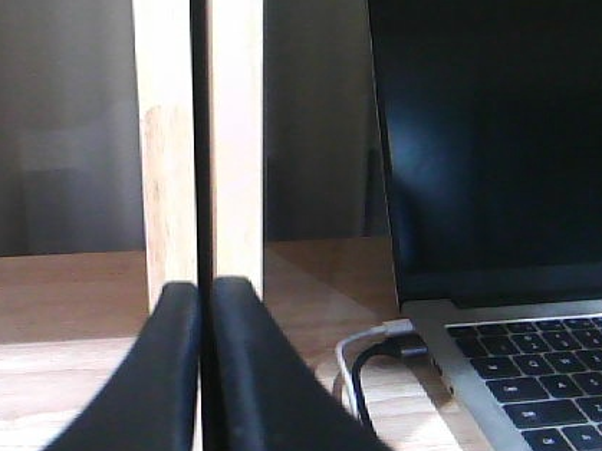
Q: How big is the gap between the gripper tips and the laptop? In cm, please. Answer in JSON.
A: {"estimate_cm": 41.2}
